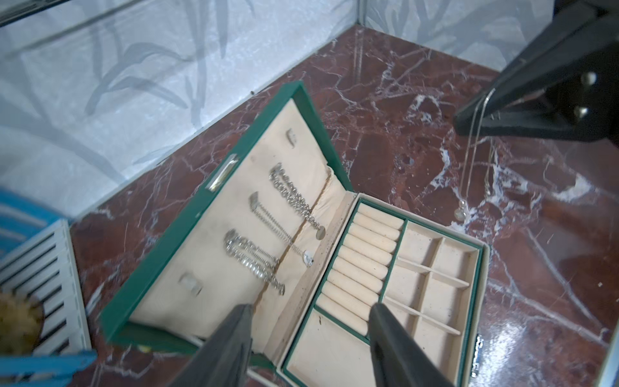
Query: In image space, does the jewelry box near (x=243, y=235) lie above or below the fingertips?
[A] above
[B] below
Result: A
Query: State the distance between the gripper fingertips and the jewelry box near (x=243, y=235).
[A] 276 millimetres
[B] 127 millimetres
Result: B
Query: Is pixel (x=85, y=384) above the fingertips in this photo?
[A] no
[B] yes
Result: A
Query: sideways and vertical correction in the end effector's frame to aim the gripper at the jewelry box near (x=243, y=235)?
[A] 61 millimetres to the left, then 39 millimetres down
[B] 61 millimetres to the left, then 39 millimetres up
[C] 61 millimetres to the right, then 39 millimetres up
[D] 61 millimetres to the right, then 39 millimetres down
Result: A
